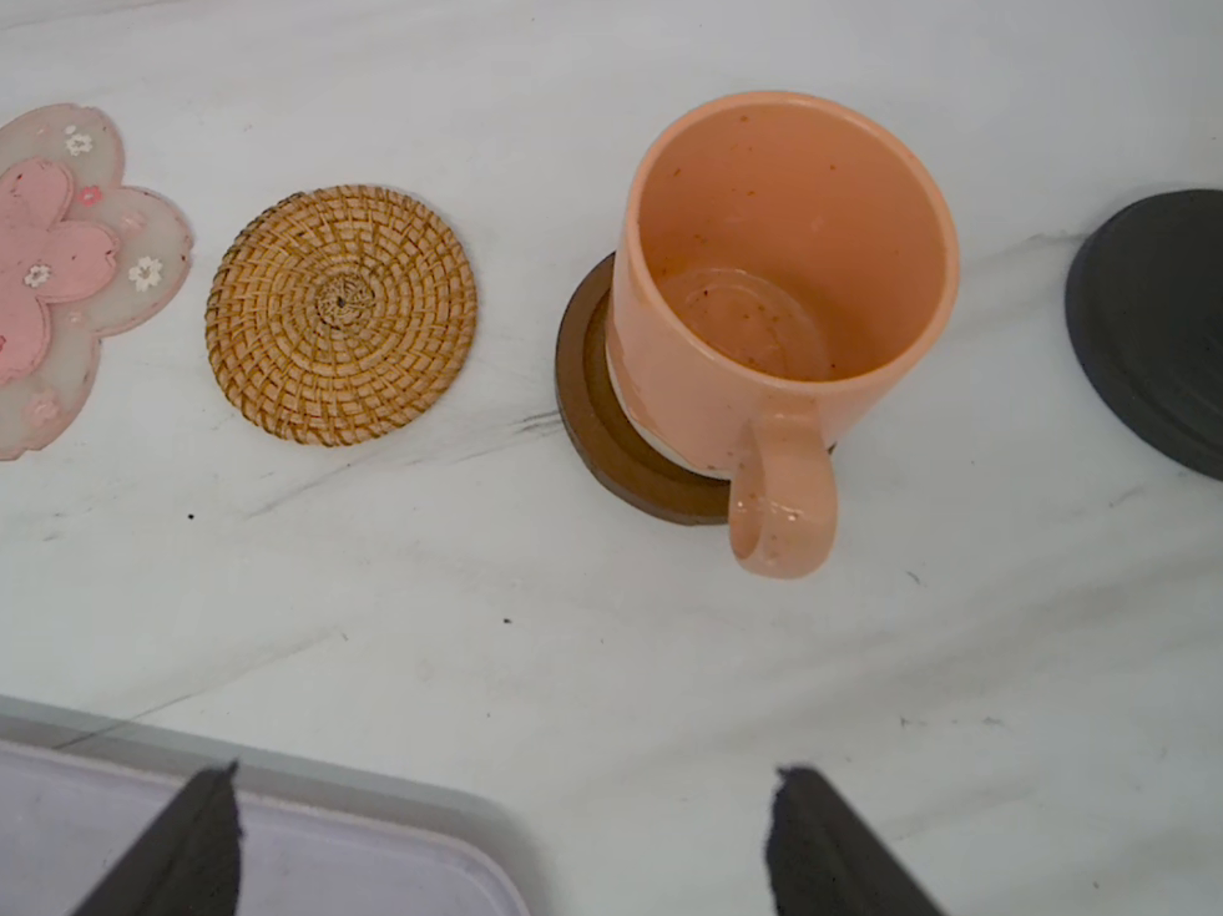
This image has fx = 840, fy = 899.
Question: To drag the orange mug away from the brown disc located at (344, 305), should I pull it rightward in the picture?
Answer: yes

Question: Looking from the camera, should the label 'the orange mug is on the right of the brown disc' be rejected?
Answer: no

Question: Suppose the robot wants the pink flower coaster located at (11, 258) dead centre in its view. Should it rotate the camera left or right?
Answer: left

